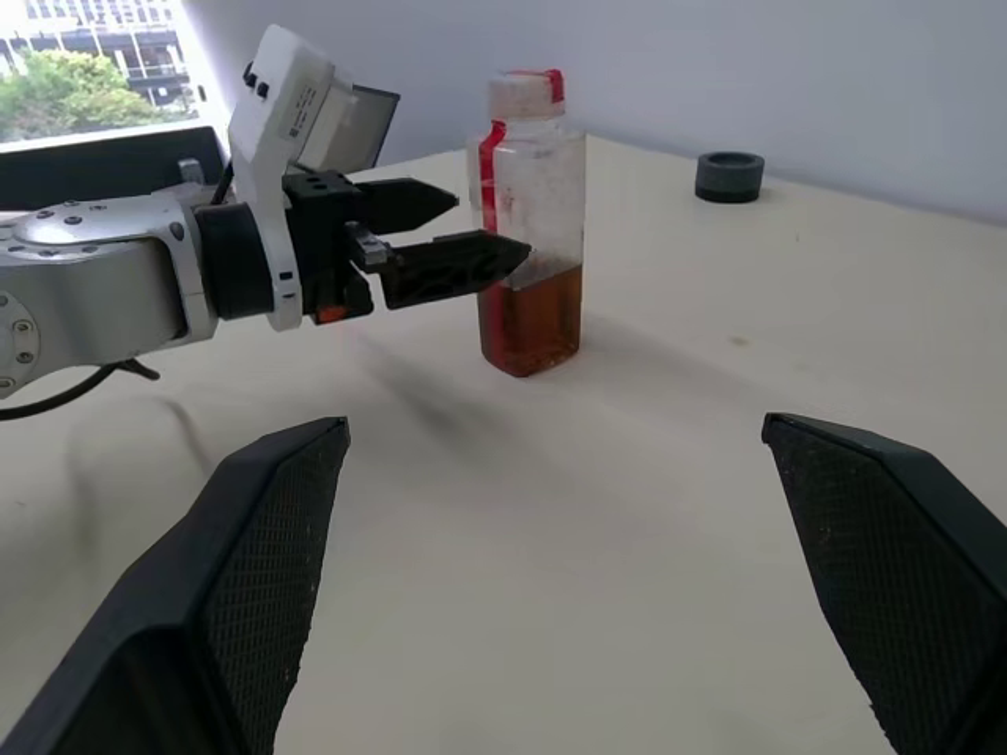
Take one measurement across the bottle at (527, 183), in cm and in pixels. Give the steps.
Real size ~ 16.0 cm
Edge pixels: (527, 71), (527, 376)
Apparent size = 376 - 71 = 305 px
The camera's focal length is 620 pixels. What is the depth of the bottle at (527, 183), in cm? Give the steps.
Distance = focal length * real size / apparent size = 620 * 16.0 / 305 = 32.5 cm
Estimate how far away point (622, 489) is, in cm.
28.0
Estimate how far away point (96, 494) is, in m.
0.296
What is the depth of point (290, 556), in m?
0.076
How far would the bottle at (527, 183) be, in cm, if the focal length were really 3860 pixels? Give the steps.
Distance = focal length * real size / apparent size = 3860 * 16.0 / 305 = 202.5 cm
